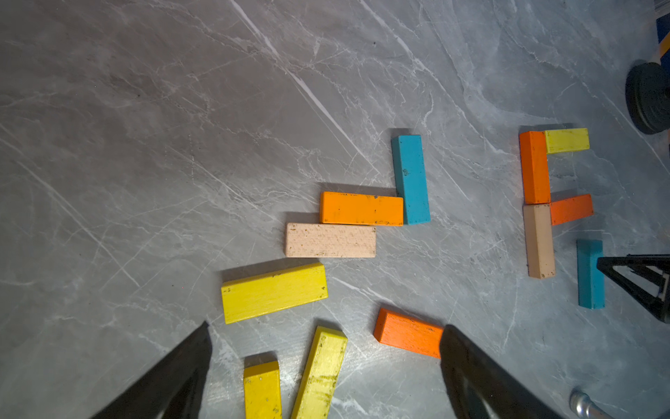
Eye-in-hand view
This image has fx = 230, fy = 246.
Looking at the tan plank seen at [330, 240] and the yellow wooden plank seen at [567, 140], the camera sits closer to the tan plank.
